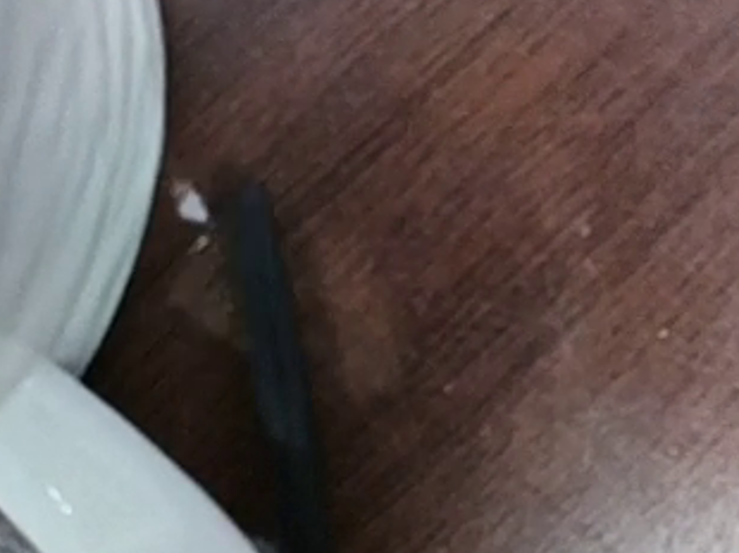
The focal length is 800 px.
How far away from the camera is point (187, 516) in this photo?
0.222ft

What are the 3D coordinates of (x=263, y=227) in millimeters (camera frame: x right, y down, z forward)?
(-12, -5, 88)

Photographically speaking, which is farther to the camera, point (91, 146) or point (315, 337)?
point (315, 337)

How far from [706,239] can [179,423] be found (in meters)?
0.07

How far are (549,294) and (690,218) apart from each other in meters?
0.02

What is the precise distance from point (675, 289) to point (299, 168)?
45 mm

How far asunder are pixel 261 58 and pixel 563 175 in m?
0.04

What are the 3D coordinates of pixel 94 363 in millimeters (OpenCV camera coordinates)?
(-31, 9, 88)

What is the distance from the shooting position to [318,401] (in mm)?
88

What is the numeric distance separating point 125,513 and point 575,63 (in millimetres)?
69

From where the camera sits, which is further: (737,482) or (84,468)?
(737,482)

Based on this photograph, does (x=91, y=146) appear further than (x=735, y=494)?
No

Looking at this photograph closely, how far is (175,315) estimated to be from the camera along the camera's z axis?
3.47 inches

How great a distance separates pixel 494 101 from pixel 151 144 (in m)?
0.04

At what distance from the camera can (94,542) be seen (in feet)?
0.21

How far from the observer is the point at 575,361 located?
0.09 meters

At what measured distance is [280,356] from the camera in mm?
87

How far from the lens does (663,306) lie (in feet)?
0.29

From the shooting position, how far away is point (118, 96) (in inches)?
2.77

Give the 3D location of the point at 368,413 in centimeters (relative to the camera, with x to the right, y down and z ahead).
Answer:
(0.0, 1.5, 8.8)

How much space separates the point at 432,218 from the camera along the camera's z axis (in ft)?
0.29
